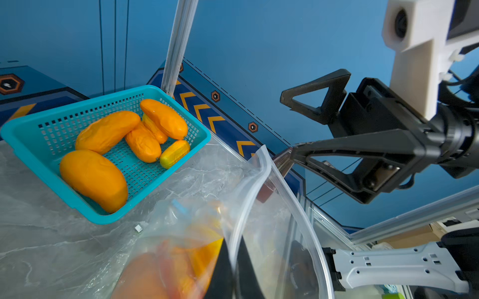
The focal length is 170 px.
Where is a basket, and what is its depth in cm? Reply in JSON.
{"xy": [40, 135], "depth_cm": 34.2}
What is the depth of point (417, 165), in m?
0.114
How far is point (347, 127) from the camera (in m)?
0.202
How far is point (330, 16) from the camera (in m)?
0.446
